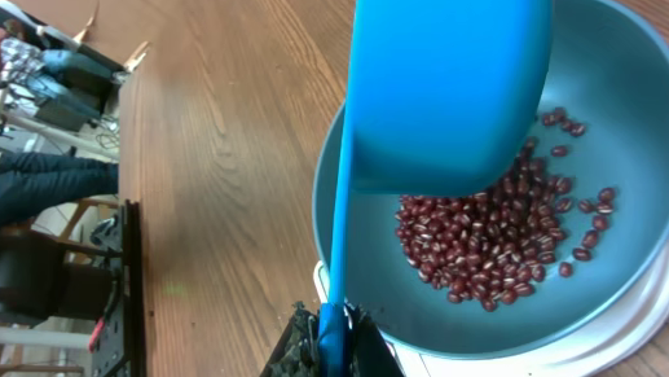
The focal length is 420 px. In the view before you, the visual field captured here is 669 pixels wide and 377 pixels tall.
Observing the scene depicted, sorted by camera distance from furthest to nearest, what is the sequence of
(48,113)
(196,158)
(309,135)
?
(48,113) > (196,158) > (309,135)

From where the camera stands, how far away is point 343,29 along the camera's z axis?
450mm

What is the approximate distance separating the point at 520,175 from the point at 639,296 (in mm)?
74

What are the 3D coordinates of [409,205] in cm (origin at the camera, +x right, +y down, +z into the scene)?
(4.4, 1.0, 24.8)

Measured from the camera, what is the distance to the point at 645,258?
0.124 meters

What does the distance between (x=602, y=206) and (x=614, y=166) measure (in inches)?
0.80

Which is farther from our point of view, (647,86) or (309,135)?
(309,135)

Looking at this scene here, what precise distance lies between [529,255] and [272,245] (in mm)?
256

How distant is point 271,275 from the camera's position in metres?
0.392

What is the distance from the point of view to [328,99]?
1.396 feet

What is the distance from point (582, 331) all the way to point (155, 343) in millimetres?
450

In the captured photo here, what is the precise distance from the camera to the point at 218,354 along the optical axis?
40.5 centimetres

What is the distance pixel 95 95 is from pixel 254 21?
329.3 centimetres

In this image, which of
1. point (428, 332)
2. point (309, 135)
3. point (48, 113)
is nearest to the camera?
point (428, 332)

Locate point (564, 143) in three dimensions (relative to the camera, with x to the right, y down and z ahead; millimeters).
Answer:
(119, -24, 213)

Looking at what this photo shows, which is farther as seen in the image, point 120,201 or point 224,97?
point 120,201

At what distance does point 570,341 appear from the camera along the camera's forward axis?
0.602 ft

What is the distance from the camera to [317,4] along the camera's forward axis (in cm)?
50.2

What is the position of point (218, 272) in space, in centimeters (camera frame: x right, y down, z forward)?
(-12.3, 8.9, 44.9)

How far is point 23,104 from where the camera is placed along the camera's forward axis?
3.040m

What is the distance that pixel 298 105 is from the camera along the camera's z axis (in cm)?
45.6

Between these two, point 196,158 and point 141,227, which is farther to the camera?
point 141,227

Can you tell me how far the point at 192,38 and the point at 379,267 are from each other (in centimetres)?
65.8
